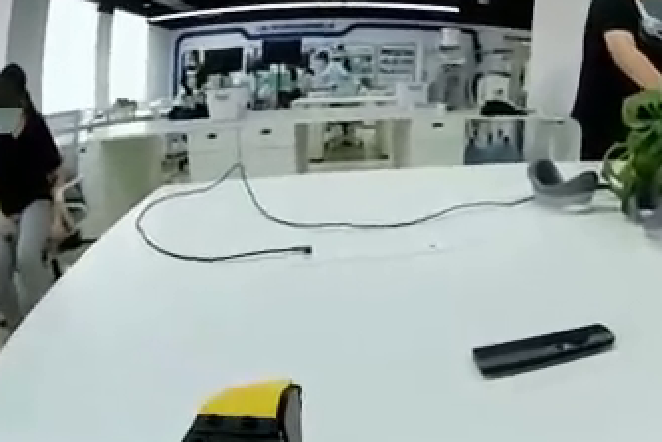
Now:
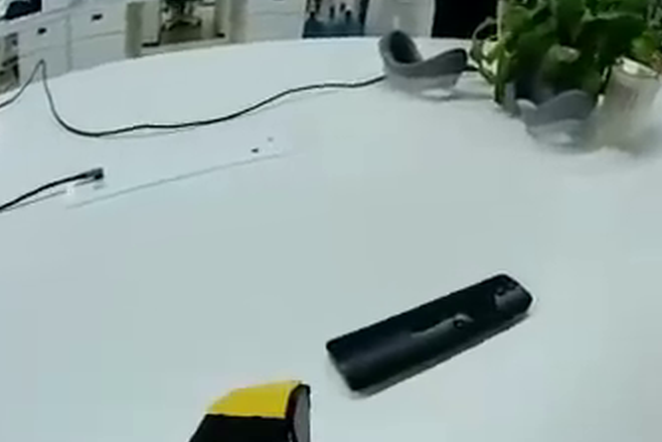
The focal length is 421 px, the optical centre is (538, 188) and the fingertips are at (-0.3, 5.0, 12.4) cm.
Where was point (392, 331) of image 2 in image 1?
[516, 348]
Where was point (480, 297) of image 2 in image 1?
[579, 335]
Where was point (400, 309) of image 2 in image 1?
[524, 337]
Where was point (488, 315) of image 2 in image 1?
[582, 345]
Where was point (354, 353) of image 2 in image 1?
[489, 356]
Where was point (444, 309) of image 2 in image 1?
[553, 339]
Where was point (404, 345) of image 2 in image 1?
[522, 357]
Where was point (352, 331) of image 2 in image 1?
[491, 345]
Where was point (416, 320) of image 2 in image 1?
[533, 343]
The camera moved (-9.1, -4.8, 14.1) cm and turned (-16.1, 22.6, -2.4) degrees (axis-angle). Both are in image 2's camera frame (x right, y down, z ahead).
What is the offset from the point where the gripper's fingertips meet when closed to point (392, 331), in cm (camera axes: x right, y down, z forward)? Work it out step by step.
Same point in image 1: (516, 348)
Lens distortion: noticeable, but triangulation still works here
Corrected for the turn = (516, 348) rotated by (16.1, -22.6, 2.4) degrees = (338, 226)
Shift in y = 226 - 331 = -105 px
Pixels from centre = 226 - 188 = 38 px
Depth = (focal length * move down - pixels from centre * move ahead) / shift = (421 * (-4.8) - 38 * 14.1) / (-105) = (-2020.8 - 535.8) / (-105) = -2556.6 / (-105) = 24.3 cm
Right of the camera ≈ -9.2 cm
Down from the camera ≈ 9.0 cm
Offset = (right, down, depth) - fingertips = (-9.2, 9.0, 24.3) - (-0.3, 5.0, 12.4) = (-8.9, 4.0, 11.9) cm
Between the fingers? no
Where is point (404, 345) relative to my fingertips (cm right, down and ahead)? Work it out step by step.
Same point in image 1: (522, 357)
Lens distortion: noticeable, but triangulation still works here
Corrected for the turn = (522, 357) rotated by (16.1, -22.6, 2.4) degrees = (345, 235)
Shift in y = 235 - 345 = -110 px
Pixels from centre = 235 - 188 = 47 px
Depth = (focal length * move down - pixels from centre * move ahead) / shift = (421 * (-4.8) - 47 * 14.1) / (-110) = (-2020.8 - 662.7) / (-110) = -2683.5 / (-110) = 24.4 cm
Right of the camera ≈ -8.5 cm
Down from the camera ≈ 9.9 cm
Offset = (right, down, depth) - fingertips = (-8.5, 9.9, 24.4) - (-0.3, 5.0, 12.4) = (-8.2, 4.9, 12.0) cm
Between the fingers? no
